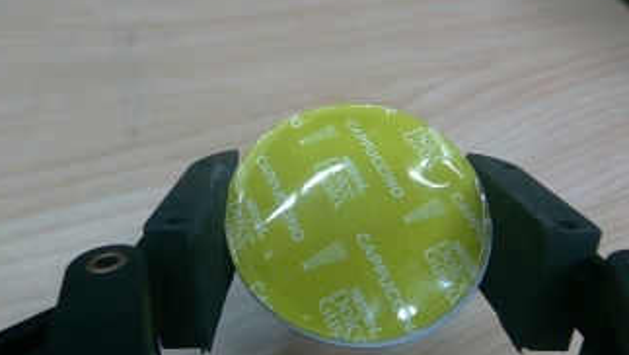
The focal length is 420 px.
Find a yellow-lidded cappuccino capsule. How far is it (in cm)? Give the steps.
Location: (359, 233)
Edges: (226, 226), (489, 226)
Apparent size = 489 − 226 = 263 px
Real size ≈ 4.6 cm
Distance = focal length × real size ÷ apparent size = 420 × 4.6 ÷ 263 = 7.3 cm
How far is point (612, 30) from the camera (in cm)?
24.4
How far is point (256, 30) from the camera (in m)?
0.229
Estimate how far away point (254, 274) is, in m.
0.070
